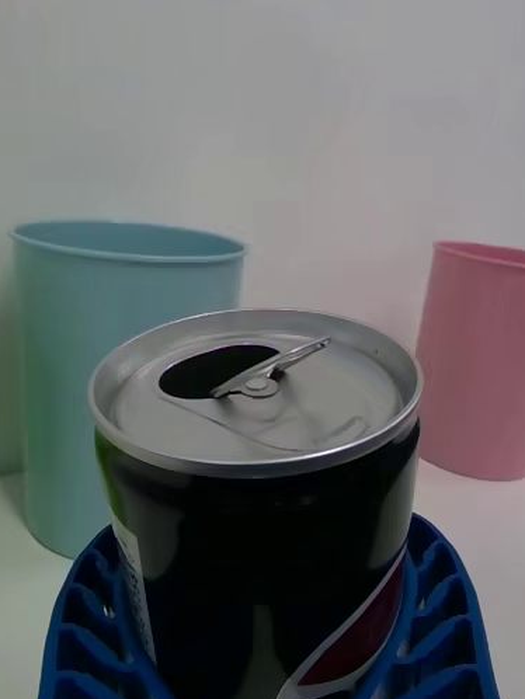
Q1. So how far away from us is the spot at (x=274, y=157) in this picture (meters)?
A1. About 0.554 m

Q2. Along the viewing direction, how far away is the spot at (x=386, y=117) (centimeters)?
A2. About 62.4 cm

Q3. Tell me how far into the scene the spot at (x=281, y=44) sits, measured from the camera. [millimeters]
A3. About 518 mm

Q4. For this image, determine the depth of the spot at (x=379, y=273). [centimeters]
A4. About 70.0 cm

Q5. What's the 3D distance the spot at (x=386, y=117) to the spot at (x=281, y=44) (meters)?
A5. About 0.165 m

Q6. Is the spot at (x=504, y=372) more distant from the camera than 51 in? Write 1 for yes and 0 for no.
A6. 0

